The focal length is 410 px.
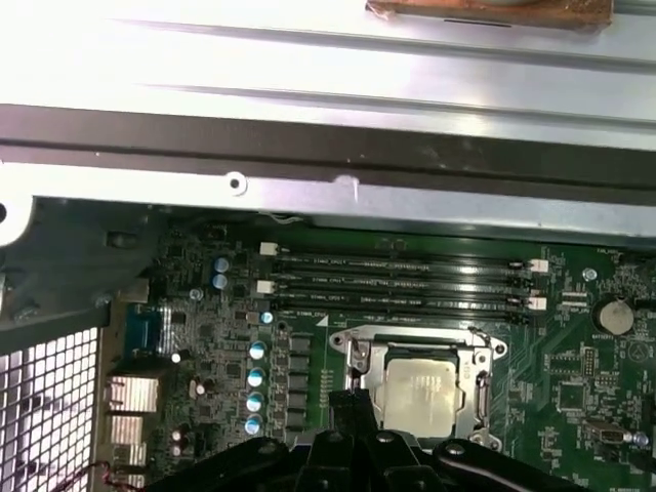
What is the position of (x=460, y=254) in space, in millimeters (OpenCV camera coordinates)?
(77, 3, 234)

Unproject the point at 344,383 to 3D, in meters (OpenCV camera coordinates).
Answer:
(0.011, 0.075, 0.228)

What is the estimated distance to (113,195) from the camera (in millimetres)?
83

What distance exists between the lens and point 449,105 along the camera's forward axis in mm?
262

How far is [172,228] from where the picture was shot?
0.755 ft

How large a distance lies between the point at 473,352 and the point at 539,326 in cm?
4.5

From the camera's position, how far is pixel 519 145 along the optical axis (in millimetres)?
84

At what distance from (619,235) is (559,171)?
20mm

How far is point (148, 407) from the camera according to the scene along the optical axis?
7.85 inches

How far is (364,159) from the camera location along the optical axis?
0.273 feet

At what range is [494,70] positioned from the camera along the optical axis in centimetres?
26.3

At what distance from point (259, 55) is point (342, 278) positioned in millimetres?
152

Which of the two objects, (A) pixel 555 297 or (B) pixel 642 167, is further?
(A) pixel 555 297

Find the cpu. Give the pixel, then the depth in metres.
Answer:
[418, 395], 0.224 metres

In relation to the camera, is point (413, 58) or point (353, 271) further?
point (413, 58)

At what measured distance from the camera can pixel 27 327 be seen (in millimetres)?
141

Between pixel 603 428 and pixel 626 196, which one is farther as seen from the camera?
pixel 603 428

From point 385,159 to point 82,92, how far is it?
251 millimetres
